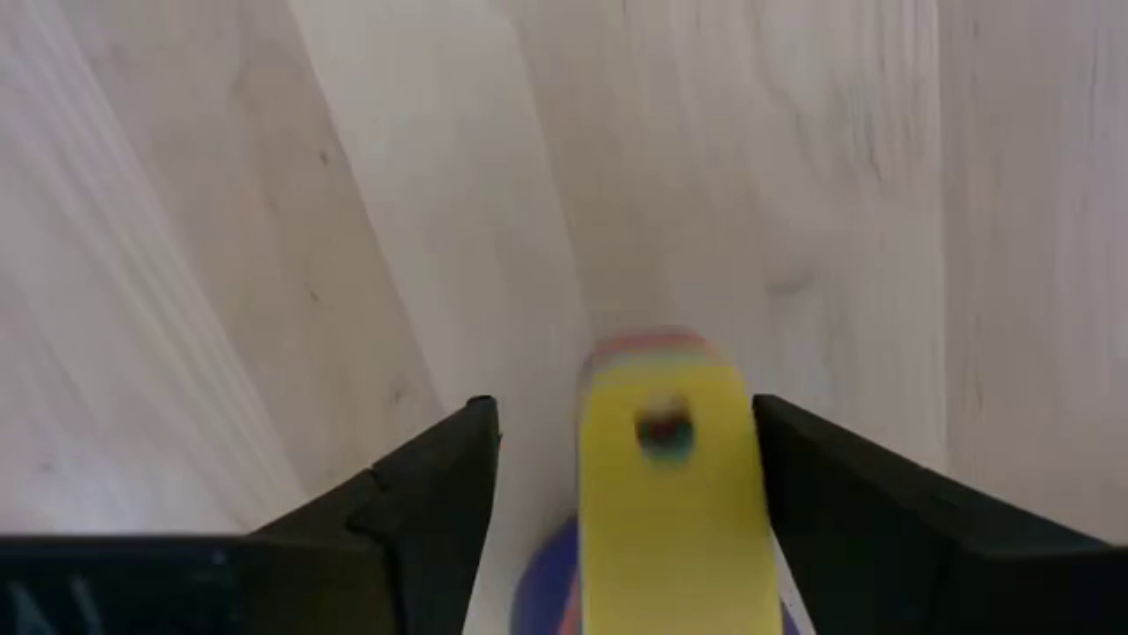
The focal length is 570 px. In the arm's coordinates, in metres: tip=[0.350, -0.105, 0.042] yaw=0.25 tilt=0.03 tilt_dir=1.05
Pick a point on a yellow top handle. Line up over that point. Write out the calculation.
Yellow top handle: pixel (670, 512)
Where the gripper would land: (621, 418)
Offset right in the image: about 0.004 m
Offset up in the image: about -0.003 m
Image right, in the arm's axes = (cos(yaw), sin(yaw)) = (cos(0.25), sin(0.25)) = (0.969, 0.247)
Image up, in the arm's axes = (-sin(yaw), cos(yaw)) = (-0.247, 0.969)
Move = offset right * image right + offset up * image up = 0.004 * (0.969, 0.247) + (-0.003) * (-0.247, 0.969) = (0.005, -0.002) m
Goal = tip + move = (0.350, -0.105) + (0.005, -0.002) = (0.355, -0.107) m
Length of the move = sqrt(0.005^2 + (-0.002)^2) = 0.005 m
Lined up already (within 0.02 m)? 0.005 < 0.02, so yes
